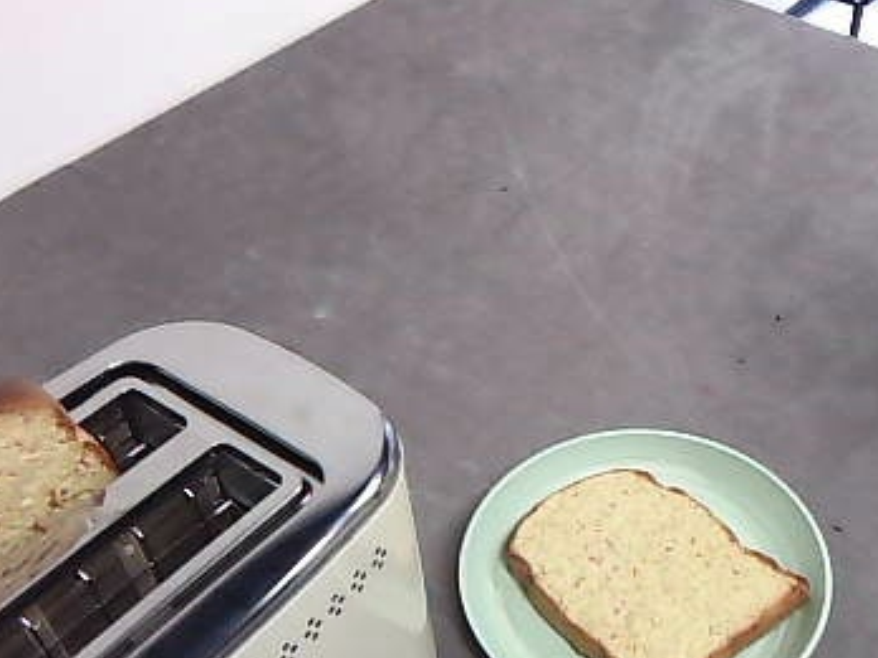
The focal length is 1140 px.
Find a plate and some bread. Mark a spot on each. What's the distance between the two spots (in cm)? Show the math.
Plate: pixel (765, 513), depth: about 67.6 cm
Bread: pixel (624, 563), depth: about 63.5 cm
Gap in the image plane: about 8.8 cm
Depth gap = 67.6 - 63.5 = 4.1 cm
Total distance = sqrt(gap in the image plane^2 + depth gap^2) = sqrt(8.8^2 + 4.1^2) = 9.7 cm
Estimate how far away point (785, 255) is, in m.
0.842
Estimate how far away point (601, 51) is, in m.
1.043
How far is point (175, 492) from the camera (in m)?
0.452
